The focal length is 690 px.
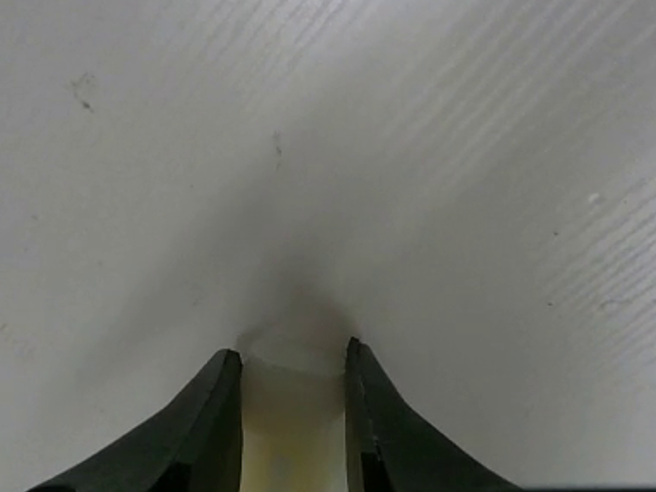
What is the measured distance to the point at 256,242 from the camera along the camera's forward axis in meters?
0.144

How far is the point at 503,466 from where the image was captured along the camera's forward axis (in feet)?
0.503

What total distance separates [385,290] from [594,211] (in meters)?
0.044

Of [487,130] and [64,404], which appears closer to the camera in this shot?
[487,130]

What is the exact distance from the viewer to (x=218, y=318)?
0.497 feet

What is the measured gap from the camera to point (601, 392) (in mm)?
144

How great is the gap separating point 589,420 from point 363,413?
6.9 centimetres

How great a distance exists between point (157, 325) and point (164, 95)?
5.2 centimetres

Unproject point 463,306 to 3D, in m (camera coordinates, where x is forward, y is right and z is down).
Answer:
(0.142, 0.028, 0.013)

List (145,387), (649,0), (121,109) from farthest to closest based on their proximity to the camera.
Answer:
1. (145,387)
2. (121,109)
3. (649,0)

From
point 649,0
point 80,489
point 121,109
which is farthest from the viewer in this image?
point 121,109

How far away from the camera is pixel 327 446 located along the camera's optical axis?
0.515ft

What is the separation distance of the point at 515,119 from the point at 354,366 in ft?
0.180

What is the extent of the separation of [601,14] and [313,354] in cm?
8.7

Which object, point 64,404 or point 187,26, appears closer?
point 187,26

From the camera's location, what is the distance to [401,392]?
0.150 metres

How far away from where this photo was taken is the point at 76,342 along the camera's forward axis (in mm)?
160

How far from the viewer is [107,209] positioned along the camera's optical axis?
0.147m

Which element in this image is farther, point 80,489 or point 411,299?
point 411,299

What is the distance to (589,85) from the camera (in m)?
0.124

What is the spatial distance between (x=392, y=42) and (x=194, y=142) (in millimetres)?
44

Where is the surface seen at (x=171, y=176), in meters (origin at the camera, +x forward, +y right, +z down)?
(0.142, -0.032, -0.014)

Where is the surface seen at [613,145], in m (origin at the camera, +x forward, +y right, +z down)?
(0.127, 0.053, -0.018)
